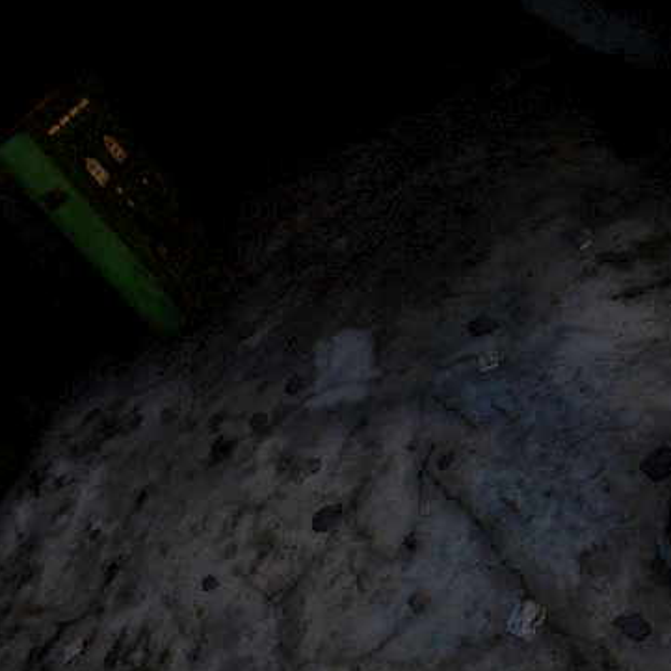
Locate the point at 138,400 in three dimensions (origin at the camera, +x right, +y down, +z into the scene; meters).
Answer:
(-1.89, 0.61, 5.49)

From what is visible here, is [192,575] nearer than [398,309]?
Yes

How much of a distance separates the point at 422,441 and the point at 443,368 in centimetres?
53

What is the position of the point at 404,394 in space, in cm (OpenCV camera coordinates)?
(39, 36, 382)

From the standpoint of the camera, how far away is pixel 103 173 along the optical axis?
205 inches

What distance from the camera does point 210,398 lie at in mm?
4884

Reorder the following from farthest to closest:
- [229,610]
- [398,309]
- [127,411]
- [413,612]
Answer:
1. [127,411]
2. [398,309]
3. [229,610]
4. [413,612]

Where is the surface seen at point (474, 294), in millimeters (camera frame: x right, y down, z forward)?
(900, -286, 4153)

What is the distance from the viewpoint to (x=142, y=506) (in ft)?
14.2

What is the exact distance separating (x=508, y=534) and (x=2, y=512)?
15.2 feet

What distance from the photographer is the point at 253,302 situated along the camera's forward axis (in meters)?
5.68

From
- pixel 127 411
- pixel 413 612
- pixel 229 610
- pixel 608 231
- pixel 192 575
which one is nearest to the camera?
pixel 413 612

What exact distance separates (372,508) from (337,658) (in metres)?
0.75

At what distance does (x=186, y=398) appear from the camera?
16.6ft

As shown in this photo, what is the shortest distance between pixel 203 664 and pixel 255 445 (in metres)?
1.40

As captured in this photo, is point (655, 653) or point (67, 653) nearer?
point (655, 653)

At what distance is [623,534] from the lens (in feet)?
8.76

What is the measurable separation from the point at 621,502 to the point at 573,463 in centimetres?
27

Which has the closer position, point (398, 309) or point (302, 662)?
point (302, 662)

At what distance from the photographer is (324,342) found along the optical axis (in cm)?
463

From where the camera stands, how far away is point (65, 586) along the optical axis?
13.6 feet

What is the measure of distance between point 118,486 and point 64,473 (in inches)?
36.6

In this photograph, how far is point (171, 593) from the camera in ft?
11.9
